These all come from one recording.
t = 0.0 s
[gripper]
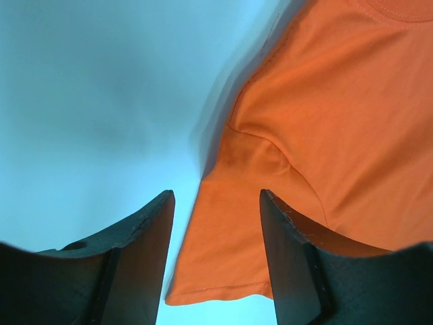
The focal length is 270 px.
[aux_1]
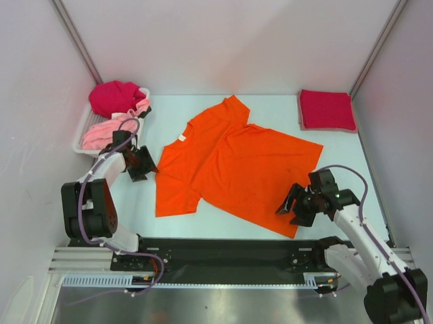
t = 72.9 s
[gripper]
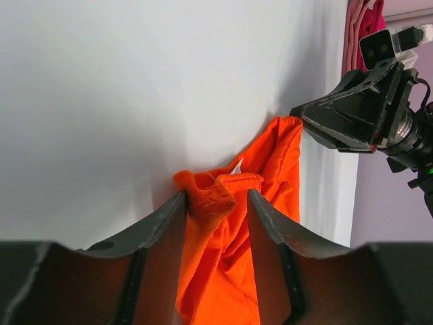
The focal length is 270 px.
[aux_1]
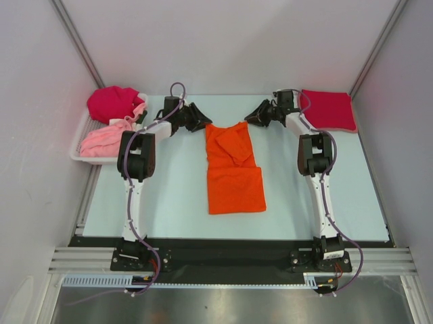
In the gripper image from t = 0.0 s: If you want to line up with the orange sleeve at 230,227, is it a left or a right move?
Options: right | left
right
